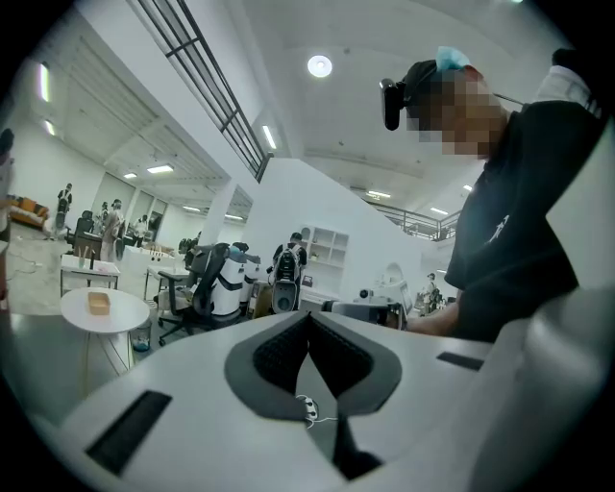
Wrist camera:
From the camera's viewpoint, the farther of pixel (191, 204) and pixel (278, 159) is pixel (191, 204).
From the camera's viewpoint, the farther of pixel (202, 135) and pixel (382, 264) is pixel (382, 264).
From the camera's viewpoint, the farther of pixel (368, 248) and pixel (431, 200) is pixel (431, 200).
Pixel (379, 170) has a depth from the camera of 5.34 m.
